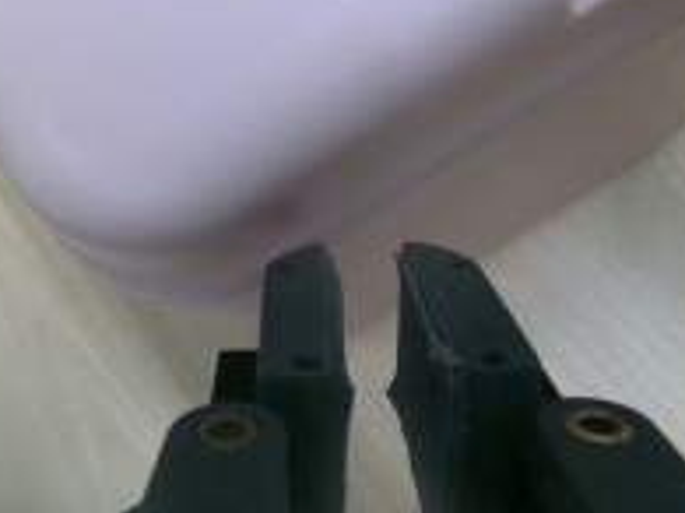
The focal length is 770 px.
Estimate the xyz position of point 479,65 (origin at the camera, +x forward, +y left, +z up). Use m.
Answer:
(0.102, -0.018, 0.025)

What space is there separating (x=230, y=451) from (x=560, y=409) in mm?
32

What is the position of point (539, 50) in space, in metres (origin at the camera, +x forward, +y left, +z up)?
(0.105, -0.026, 0.028)

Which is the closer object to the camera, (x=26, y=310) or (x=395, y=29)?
(x=395, y=29)

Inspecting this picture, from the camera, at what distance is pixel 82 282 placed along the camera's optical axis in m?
0.248

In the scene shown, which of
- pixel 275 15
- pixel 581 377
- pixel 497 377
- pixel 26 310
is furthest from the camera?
pixel 26 310

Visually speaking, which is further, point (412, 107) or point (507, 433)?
point (412, 107)

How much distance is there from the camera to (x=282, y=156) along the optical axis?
0.324ft

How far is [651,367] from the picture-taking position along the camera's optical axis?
0.221 m

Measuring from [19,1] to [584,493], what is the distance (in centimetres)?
9.6

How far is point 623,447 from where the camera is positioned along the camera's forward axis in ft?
0.229

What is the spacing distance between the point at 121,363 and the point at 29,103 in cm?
15.2

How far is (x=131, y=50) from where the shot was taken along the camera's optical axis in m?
0.101

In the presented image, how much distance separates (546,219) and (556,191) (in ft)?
0.095

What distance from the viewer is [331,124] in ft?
0.323

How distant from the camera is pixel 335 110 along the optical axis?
9.8cm

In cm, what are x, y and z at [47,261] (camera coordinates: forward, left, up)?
(25.1, 9.9, -0.2)

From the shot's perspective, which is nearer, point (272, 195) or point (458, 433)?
point (458, 433)

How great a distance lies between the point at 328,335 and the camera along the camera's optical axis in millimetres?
84

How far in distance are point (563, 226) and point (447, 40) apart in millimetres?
145

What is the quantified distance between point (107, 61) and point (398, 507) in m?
0.163

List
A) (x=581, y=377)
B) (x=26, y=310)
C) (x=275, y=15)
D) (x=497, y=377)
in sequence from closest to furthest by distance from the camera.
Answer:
(x=497, y=377) < (x=275, y=15) < (x=581, y=377) < (x=26, y=310)

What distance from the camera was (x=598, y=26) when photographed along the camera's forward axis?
10.8cm
